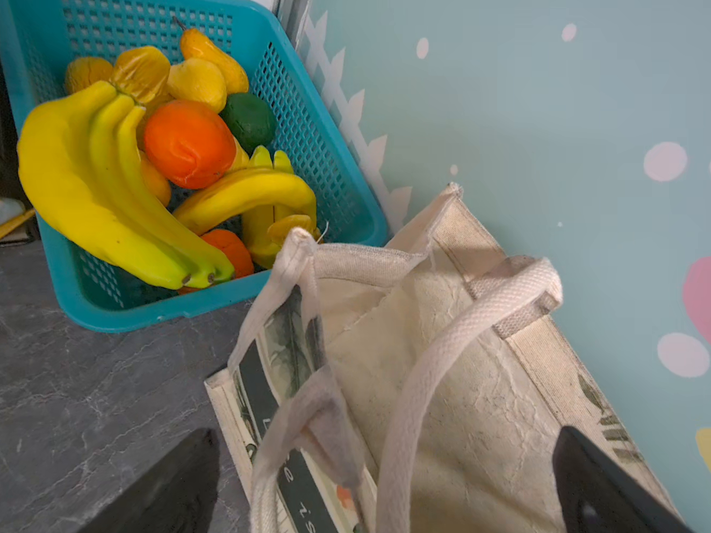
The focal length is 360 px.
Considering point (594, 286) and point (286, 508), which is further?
point (286, 508)

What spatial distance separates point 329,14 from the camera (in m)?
0.410

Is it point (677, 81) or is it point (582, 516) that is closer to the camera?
point (582, 516)

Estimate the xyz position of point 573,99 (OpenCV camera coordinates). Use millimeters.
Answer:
(129, -92, 199)

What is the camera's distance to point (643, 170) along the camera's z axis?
6.92 inches

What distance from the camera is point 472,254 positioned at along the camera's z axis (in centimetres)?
20.8

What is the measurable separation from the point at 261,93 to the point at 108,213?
0.316 m

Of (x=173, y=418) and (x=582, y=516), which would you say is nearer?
(x=582, y=516)

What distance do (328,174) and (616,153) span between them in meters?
0.289

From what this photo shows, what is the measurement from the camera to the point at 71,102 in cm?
26.3

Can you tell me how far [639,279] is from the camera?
18.7 cm

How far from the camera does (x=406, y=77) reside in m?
0.318

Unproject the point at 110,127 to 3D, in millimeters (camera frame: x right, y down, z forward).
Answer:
(-185, -100, 288)

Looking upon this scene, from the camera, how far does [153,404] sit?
0.325 m

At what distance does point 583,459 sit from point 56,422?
1.177ft

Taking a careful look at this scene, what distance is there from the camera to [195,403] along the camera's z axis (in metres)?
0.337

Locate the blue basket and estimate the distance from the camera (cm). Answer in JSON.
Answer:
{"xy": [45, 7], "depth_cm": 36.2}

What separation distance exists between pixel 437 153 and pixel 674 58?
0.543ft
